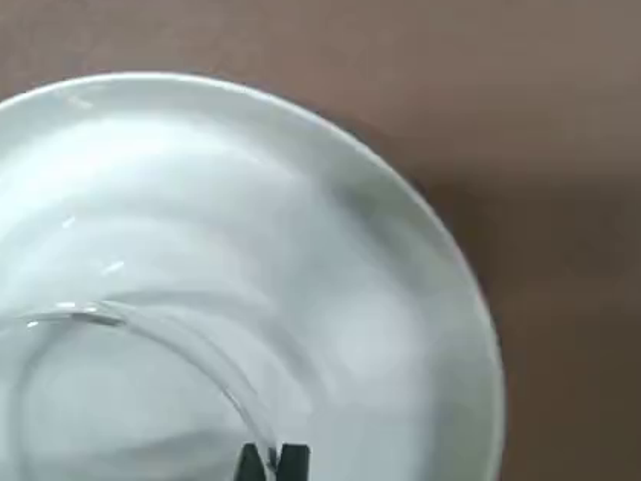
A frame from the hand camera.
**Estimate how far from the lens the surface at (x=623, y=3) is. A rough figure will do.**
It's 0.16 m away.

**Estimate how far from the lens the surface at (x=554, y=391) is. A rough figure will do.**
It's 0.18 m away.

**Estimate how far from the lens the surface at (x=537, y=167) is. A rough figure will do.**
It's 0.17 m away.

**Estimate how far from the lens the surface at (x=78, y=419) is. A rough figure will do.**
It's 0.18 m away.

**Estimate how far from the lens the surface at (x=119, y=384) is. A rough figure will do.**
It's 0.18 m away.

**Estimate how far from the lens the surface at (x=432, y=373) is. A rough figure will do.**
It's 0.17 m away.

